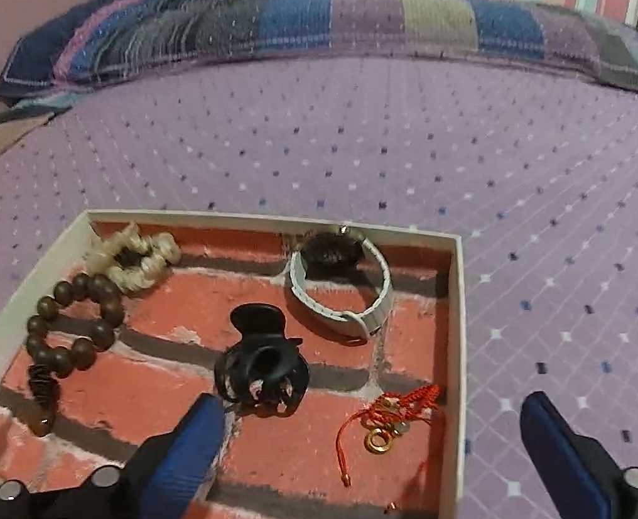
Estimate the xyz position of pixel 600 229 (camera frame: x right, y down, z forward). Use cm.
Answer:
(26.5, -3.4, 30.0)

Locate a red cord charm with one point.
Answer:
(394, 420)

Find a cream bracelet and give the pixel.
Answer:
(137,260)

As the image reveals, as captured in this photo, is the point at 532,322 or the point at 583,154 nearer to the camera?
the point at 532,322

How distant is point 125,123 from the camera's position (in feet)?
1.976

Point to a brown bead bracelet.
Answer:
(68,332)

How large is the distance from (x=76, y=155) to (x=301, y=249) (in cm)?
49.8

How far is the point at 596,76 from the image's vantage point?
0.695m

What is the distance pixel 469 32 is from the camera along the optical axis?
72.1 cm

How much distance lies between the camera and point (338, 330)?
232 mm

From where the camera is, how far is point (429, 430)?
186mm

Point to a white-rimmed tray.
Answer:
(460, 364)

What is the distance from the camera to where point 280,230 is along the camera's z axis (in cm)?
28.5

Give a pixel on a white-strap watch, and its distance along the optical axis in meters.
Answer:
(341, 288), 0.268 meters

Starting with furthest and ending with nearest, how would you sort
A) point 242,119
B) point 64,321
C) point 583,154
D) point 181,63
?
point 181,63
point 242,119
point 583,154
point 64,321

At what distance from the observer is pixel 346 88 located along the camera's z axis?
23.32 inches

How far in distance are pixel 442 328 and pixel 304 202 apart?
17.3 centimetres

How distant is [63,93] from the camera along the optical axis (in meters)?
0.873

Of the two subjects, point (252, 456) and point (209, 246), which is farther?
point (209, 246)

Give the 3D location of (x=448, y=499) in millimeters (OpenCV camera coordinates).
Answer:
(54, 104, 139)

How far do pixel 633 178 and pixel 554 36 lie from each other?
562mm

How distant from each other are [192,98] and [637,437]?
0.768m
